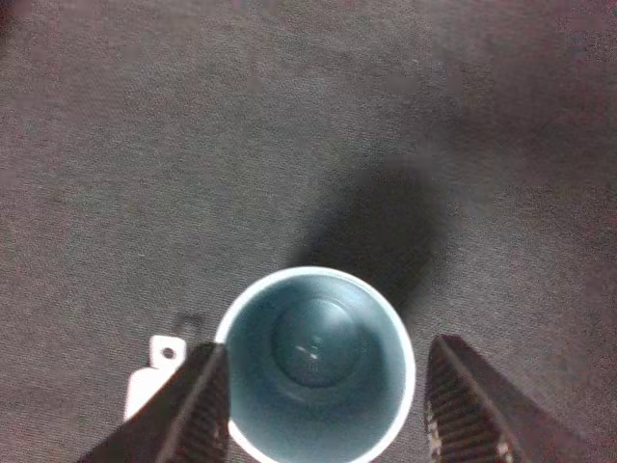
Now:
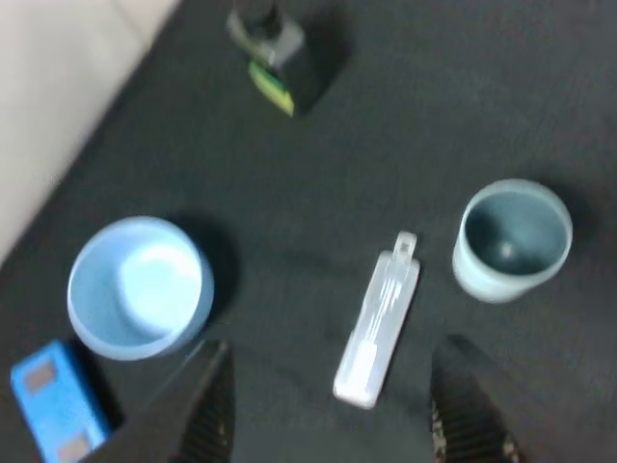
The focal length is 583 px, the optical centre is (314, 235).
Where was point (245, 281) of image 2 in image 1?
out of view
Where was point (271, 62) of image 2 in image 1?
out of view
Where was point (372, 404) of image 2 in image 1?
out of view
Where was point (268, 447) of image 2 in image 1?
out of view
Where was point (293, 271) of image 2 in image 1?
out of view
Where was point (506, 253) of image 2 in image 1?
[336, 322]
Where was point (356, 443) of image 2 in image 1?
out of view
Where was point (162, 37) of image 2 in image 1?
out of view
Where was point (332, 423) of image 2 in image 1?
out of view
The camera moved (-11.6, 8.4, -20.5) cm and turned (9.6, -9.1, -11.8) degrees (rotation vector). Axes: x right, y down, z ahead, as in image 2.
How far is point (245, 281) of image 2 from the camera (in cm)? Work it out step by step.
Same point in image 1: out of view, so can't triangulate
Estimated depth ≈ 51.1 cm
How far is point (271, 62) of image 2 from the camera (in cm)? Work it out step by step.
Same point in image 1: out of view, so can't triangulate
Estimated depth ≈ 46.2 cm
